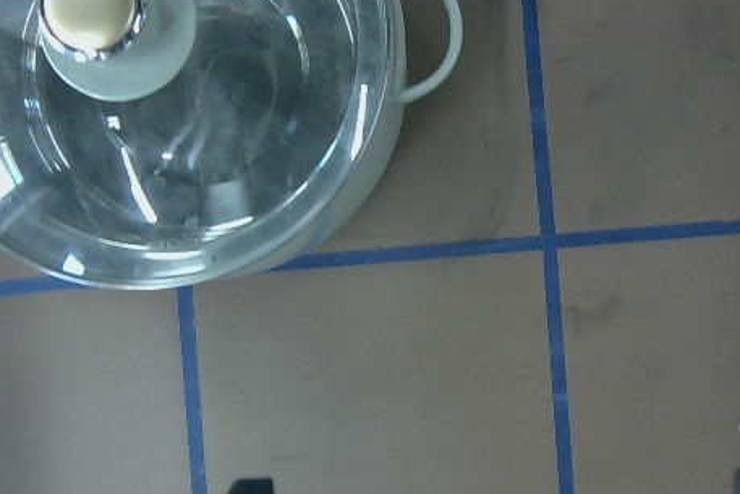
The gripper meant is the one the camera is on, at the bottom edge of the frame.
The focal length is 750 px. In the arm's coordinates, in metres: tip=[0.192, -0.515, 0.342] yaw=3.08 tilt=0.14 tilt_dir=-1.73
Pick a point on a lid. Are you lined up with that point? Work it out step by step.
Lid: pixel (245, 115)
Where the gripper would land: (456, 321)
Error right in the image ≈ -0.126 m
Error up in the image ≈ 0.130 m
Image right, in the arm's axes = (cos(yaw), sin(yaw)) = (cos(3.08), sin(3.08)) = (-0.998, 0.062)
Image up, in the arm's axes = (-sin(yaw), cos(yaw)) = (-0.062, -0.998)
Move = error right · image right + error up · image up = -0.126 · (-0.998, 0.062) + 0.130 · (-0.062, -0.998) = (0.118, -0.138) m
Goal = tip + move = (0.192, -0.515) + (0.118, -0.138) = (0.310, -0.653) m
Distance to move = √(0.118² + (-0.138)²) = 0.182 m
Lined up (within 0.02 m)? 0.182 ≥ 0.02, so no
